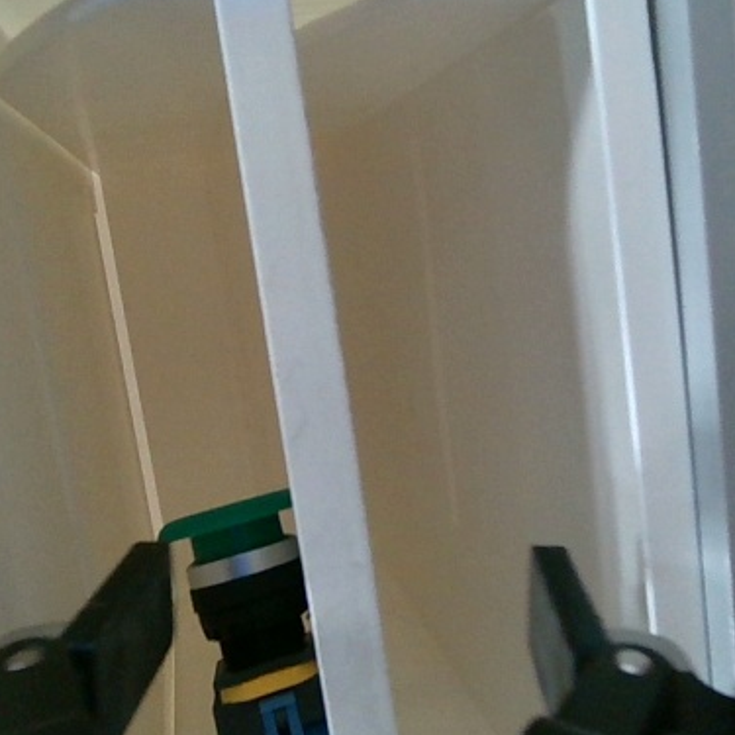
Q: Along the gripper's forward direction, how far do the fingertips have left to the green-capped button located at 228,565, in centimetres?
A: roughly 1.9 cm
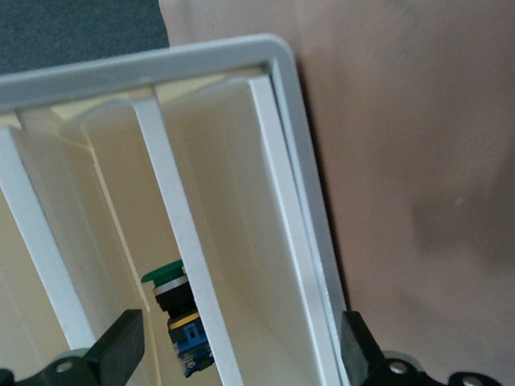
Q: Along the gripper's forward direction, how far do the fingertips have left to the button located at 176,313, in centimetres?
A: roughly 7.6 cm
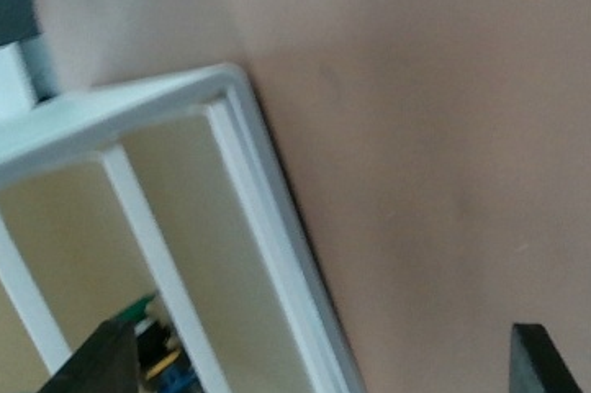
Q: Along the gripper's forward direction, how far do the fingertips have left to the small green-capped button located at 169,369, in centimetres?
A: roughly 22.3 cm
